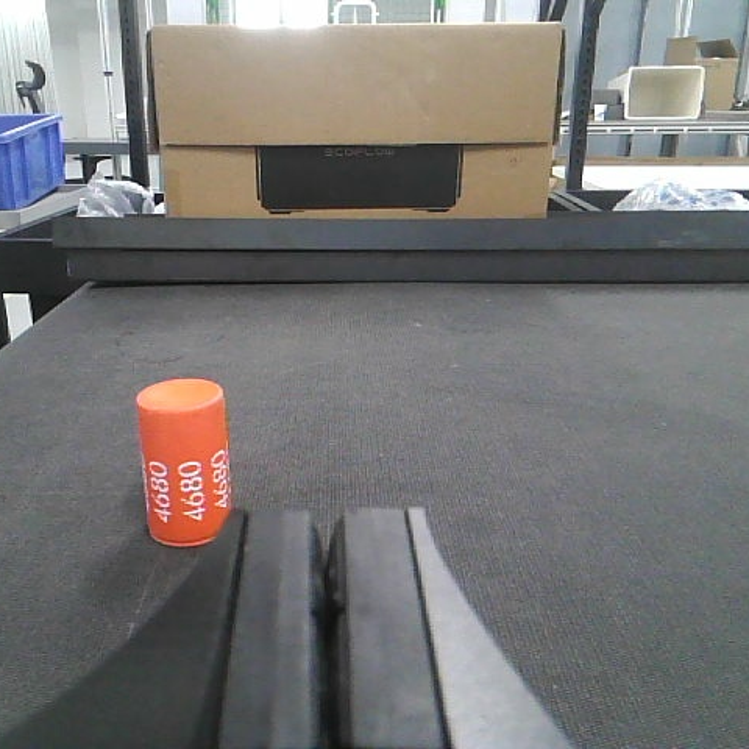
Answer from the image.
I'd like the real length of the orange cylinder, please.
Answer:
0.09 m
Planning a pinch grasp on the orange cylinder: how wide is it?
Answer:
0.04 m
What's nearer the camera in this picture, the orange cylinder or the cardboard box @ (411, 120)?
Answer:
the orange cylinder
